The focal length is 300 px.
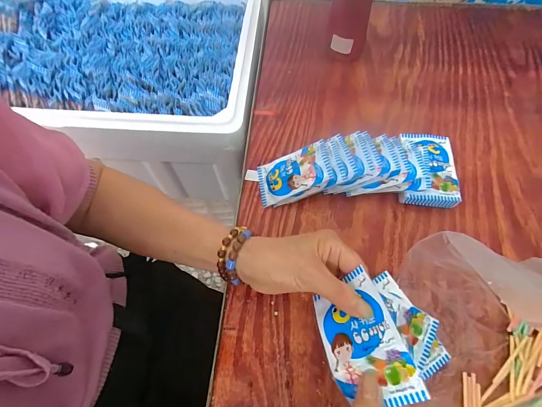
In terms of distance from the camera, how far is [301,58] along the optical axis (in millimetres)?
542

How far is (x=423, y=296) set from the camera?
1.114 feet

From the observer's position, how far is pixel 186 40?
0.607 metres

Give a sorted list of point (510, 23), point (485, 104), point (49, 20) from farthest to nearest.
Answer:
point (49, 20), point (510, 23), point (485, 104)

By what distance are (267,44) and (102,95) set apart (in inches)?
12.25

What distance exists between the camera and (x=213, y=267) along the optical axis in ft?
1.039

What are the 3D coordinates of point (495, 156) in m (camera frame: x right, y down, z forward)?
(0.332, -0.069, 0.424)

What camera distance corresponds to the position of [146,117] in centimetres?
46.2

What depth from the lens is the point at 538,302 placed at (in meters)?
0.213

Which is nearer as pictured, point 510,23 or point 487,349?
point 487,349

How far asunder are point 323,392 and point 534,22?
0.763m

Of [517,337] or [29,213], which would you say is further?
[517,337]

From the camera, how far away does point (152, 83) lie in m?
0.546

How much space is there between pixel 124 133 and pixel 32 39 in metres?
0.364

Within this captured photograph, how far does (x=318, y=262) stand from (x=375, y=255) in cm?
13.6

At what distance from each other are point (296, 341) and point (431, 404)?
0.472 feet

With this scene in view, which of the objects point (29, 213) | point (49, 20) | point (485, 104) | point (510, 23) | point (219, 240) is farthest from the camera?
point (49, 20)

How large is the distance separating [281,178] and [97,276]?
233 mm

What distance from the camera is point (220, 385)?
318 millimetres

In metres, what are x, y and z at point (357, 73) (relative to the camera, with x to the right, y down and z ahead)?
(0.151, -0.225, 0.508)

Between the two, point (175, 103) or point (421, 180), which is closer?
point (421, 180)

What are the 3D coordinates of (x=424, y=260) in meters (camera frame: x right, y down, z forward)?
(0.178, 0.066, 0.341)

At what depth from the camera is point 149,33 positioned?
61.2cm
